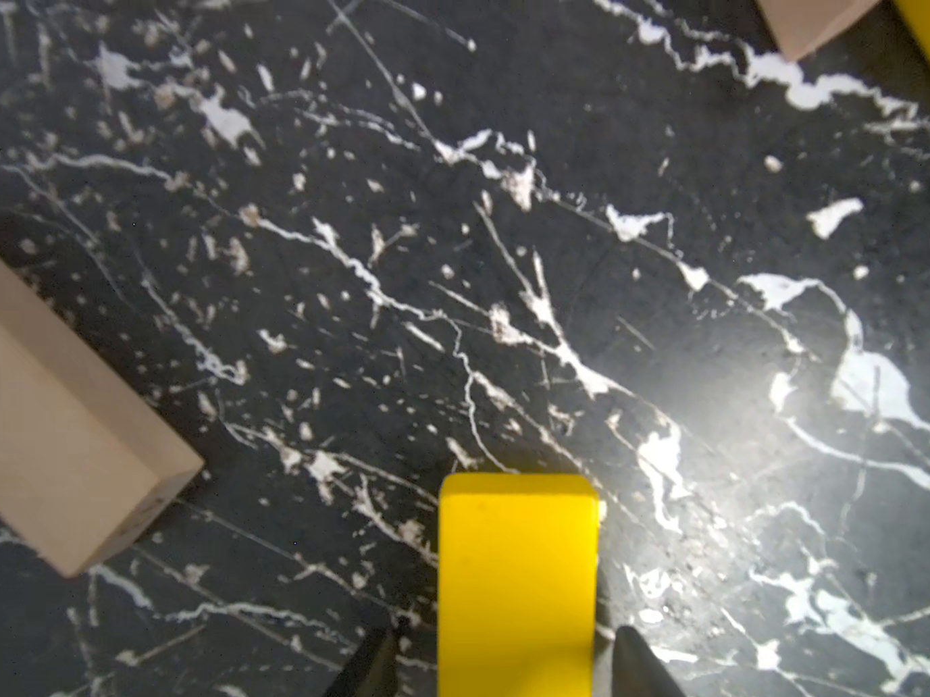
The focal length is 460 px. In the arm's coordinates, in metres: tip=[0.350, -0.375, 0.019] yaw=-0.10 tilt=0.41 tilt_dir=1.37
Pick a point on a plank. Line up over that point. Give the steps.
Plank: at (514, 596)
Going straight down, the gripper lands at: (508, 650)
Error right in the image ≈ 0.000 m
Error up in the image ≈ 0.021 m
Image right, in the arm's axes = (cos(yaw), sin(yaw)) = (cos(-0.10), sin(-0.10)) = (0.995, -0.100)
Image up, in the arm's axes = (-sin(yaw), cos(yaw)) = (0.100, 0.995)
Move = error right × image right + error up × image up = 0.000 × (0.995, -0.100) + 0.021 × (0.100, 0.995) = (0.002, 0.021) m
Target = tip + move = (0.350, -0.375) + (0.002, 0.021) = (0.352, -0.354) m
Length of the move = √(0.002² + 0.021²) = 0.021 m
Lined up before the move (within 0.02 m)? 0.021 ≥ 0.02, so no
